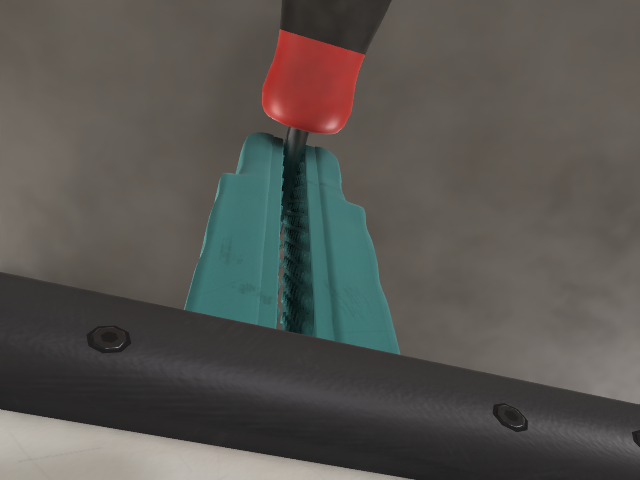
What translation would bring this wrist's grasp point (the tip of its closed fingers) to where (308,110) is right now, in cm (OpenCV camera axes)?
(0.8, -1.5, -2.5)

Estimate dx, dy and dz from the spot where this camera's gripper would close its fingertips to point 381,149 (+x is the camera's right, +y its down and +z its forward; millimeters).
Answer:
(39, -21, 80)

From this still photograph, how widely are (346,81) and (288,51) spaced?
17mm

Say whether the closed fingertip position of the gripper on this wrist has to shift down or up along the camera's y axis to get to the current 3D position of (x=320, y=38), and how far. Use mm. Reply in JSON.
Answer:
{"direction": "up", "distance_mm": 32}

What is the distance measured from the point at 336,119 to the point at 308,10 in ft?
0.10

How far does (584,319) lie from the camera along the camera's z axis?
1.023 feet

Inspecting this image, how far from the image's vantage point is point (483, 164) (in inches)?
10.56

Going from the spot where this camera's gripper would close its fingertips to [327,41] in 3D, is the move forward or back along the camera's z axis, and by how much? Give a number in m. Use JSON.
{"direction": "back", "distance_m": 0.031}

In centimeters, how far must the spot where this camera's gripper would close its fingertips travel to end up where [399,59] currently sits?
9.3

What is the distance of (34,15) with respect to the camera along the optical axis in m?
0.24

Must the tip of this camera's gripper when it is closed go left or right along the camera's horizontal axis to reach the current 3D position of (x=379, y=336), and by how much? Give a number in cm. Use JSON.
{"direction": "right", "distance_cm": 2.1}

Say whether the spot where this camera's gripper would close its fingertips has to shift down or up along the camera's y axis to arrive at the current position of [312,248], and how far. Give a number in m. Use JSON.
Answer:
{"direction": "down", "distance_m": 0.022}

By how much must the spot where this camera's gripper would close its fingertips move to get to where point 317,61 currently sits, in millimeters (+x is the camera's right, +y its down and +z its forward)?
(11, -27, -29)

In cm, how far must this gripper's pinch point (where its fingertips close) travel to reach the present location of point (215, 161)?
9.1

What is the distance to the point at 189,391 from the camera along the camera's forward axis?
0.208ft

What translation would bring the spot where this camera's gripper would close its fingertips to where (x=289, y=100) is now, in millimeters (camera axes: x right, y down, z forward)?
(3, -17, -26)

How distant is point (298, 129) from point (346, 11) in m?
0.04

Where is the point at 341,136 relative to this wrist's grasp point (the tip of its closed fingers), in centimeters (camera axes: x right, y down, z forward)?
(2.1, -2.6, 7.7)

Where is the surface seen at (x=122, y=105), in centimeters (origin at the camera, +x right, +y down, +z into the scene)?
(-8.5, -5.8, 25.4)

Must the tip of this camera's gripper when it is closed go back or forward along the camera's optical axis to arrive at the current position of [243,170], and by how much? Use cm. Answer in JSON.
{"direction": "back", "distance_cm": 3.5}
